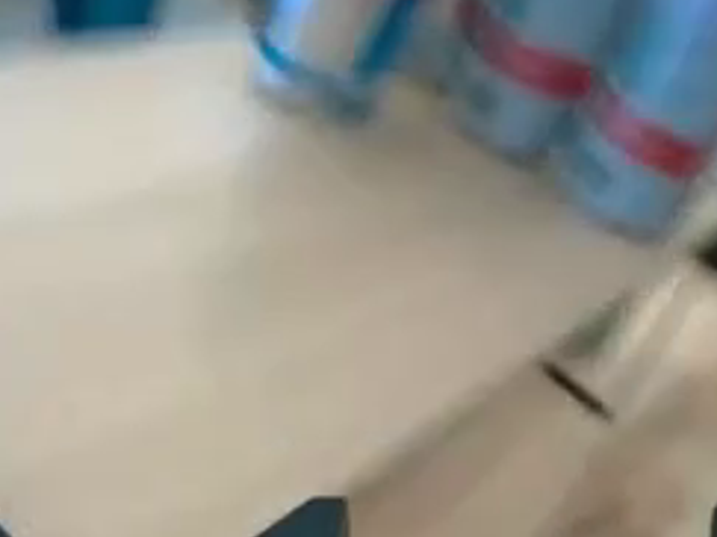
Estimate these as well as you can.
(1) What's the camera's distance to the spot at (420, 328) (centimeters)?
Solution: ~29.3 cm
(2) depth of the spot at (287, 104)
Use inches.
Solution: ~15.0 in
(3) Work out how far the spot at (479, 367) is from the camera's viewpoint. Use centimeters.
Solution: ~28.7 cm
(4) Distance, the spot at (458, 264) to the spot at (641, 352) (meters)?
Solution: ~0.313 m
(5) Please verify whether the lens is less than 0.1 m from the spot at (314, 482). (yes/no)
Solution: No
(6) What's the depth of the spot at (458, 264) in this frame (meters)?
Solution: ~0.330 m
